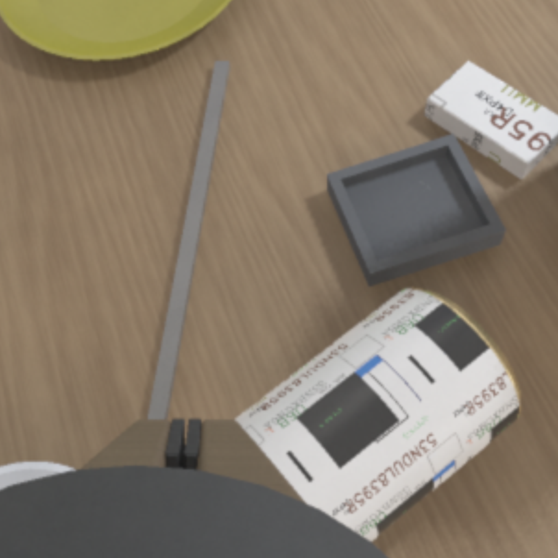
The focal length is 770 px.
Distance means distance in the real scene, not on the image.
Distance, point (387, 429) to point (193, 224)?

about 18 centimetres

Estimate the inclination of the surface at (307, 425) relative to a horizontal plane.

about 12°

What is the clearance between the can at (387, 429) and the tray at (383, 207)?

about 3 centimetres

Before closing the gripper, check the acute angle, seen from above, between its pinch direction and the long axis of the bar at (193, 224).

about 82°

